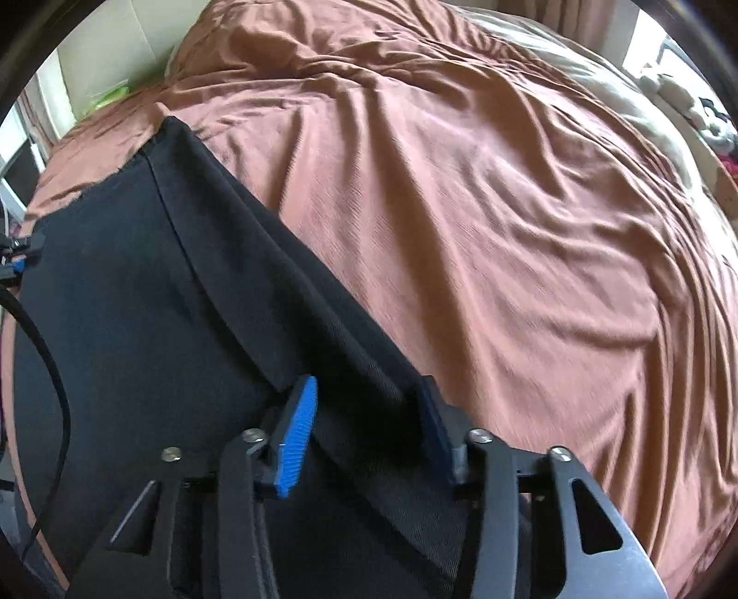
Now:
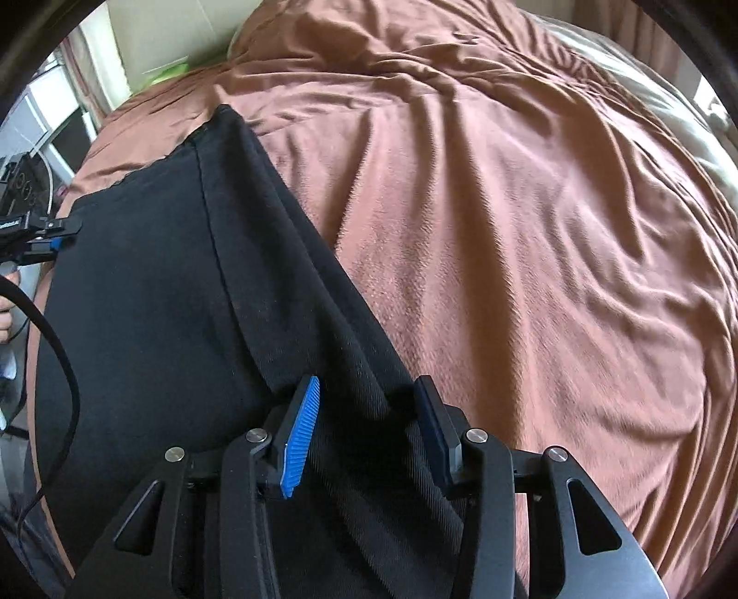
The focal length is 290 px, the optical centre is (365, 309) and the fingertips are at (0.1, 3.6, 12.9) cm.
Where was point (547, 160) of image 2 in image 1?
[463, 128]
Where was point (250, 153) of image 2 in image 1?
[200, 155]
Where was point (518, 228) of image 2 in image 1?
[439, 183]
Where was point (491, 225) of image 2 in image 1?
[415, 182]
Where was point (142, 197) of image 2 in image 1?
[101, 209]
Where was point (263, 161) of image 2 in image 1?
[212, 160]
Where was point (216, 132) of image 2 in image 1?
[165, 142]
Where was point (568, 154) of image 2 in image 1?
[483, 121]
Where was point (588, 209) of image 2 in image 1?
[504, 161]
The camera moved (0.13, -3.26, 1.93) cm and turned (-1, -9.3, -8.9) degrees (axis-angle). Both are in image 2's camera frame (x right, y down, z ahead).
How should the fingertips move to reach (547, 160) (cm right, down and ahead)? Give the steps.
Match in image 1: (463, 128)
Lens distortion: significant, but it mostly cancels in the depth
Corrected for the turn = (463, 128) rotated by (1, 9.3, 8.9) degrees = (551, 129)
Parallax in y = 129 - 160 = -31 px
Pixels from centre = 129 - 309 = -180 px
Depth = (focal length * move down - pixels from centre * move ahead) / parallax = (290 * (-3.26) - (-180) * 1.93) / (-31) = (-945.4 - (-347.4)) / (-31) = -598 / (-31) = 19.3 cm
Right of the camera ~ 16.1 cm
Down from the camera ~ -13.2 cm
From the fingertips = (right, down, depth) - fingertips = (16.1, -13.2, 19.3) - (0.1, 3.6, 12.9) = (16.0, -16.8, 6.4) cm
Between the fingers? no
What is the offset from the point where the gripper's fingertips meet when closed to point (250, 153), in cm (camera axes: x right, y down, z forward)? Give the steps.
Match in image 1: (200, 155)
Lens distortion: too large to triangulate
Depth by eye ~ 18.5 cm
Right of the camera ~ -8.8 cm
Down from the camera ~ -11.9 cm
From the fingertips = (right, down, depth) - fingertips = (-8.8, -11.9, 18.5) - (0.1, 3.6, 12.9) = (-8.9, -15.5, 5.6) cm
Between the fingers? no
